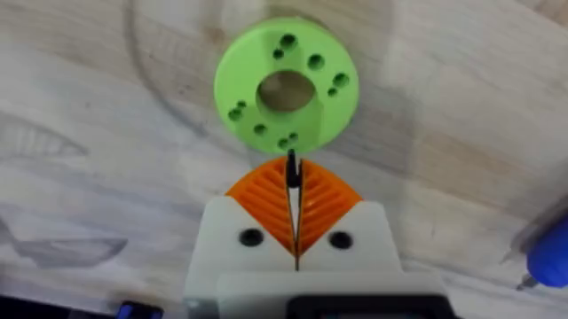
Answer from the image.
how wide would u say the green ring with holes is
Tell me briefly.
About 8.7 cm.
